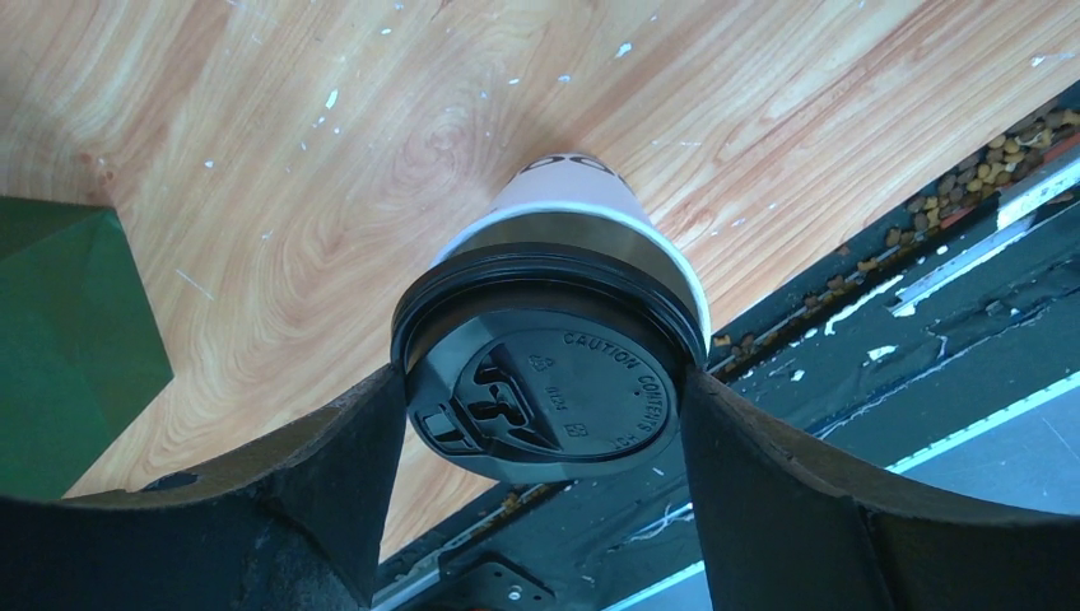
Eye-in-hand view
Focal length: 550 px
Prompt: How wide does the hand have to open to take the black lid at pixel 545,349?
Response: About 8.2 cm.

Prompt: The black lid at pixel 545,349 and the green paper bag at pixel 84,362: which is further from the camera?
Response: The green paper bag.

